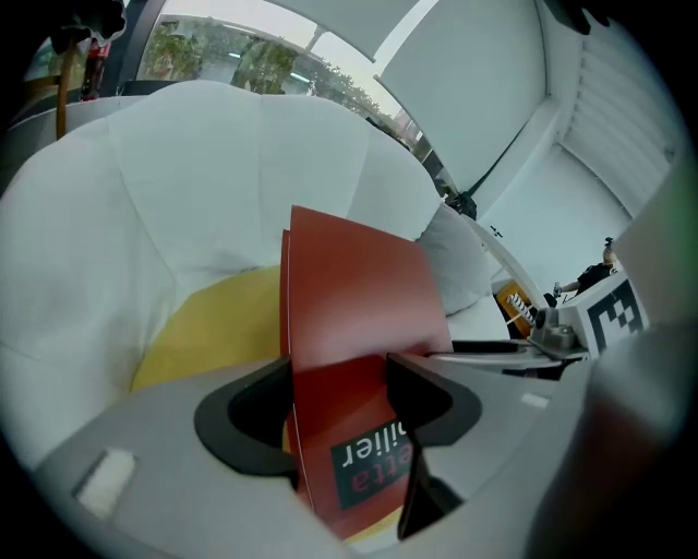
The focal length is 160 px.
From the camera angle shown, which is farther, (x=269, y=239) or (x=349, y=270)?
(x=269, y=239)

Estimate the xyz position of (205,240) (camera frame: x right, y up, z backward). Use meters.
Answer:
(-0.171, 0.044, -0.167)

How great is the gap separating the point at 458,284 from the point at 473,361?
27.2cm

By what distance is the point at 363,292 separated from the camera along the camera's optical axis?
0.350 ft

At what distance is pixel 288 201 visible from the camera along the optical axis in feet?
0.792

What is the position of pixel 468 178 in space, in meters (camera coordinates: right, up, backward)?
(1.222, 0.958, -1.241)

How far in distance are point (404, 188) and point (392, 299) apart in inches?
12.18

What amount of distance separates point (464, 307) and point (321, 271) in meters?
0.375

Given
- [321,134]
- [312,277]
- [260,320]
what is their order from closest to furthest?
[312,277]
[260,320]
[321,134]

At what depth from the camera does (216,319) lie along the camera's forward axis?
0.148 m

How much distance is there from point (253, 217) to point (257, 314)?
14.0 centimetres

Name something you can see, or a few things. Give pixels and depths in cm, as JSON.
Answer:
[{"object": "cover", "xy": [354, 306], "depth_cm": 10.2}]

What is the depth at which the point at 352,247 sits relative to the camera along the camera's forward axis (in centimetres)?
11.3

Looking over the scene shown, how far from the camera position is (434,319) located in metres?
0.127

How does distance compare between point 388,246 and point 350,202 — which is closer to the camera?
point 388,246

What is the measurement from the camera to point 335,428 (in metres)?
0.068

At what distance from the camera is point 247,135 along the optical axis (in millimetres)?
172

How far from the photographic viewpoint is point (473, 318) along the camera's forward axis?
0.313 meters
